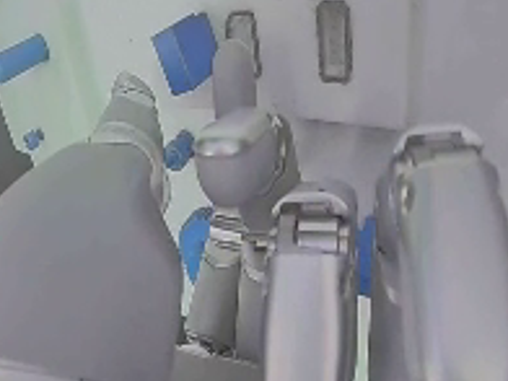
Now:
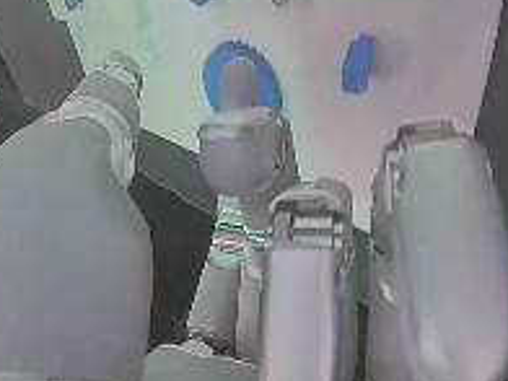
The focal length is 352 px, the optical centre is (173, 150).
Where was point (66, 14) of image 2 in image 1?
[26, 149]
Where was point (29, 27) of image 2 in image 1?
out of view
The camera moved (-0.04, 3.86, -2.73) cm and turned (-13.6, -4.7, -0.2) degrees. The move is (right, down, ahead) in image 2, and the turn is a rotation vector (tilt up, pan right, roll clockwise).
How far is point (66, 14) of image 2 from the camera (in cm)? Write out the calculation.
Same point in image 1: (26, 149)
Lens distortion: too large to triangulate
Depth by eye: about 35.1 cm
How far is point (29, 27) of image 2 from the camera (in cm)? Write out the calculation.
Same point in image 1: out of view, so can't triangulate
Depth by eye: about 49.6 cm
